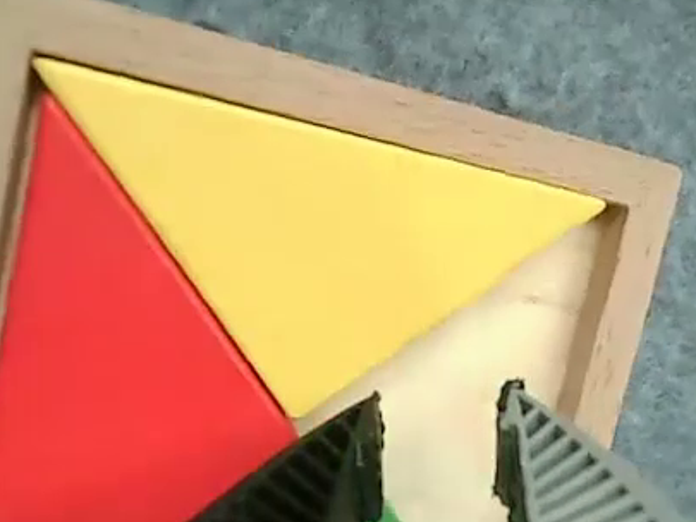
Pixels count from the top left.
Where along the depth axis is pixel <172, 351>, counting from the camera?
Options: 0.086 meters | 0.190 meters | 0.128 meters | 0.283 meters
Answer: 0.128 meters
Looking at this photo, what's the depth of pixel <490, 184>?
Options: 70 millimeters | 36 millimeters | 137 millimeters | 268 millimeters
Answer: 137 millimeters
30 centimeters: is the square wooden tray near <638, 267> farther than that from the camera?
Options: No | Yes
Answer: No
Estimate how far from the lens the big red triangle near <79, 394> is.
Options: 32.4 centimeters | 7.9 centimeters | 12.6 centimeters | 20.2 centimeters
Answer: 12.6 centimeters
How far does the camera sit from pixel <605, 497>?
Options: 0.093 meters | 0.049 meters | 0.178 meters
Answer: 0.093 meters
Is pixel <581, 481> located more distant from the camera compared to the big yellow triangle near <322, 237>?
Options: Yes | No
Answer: No
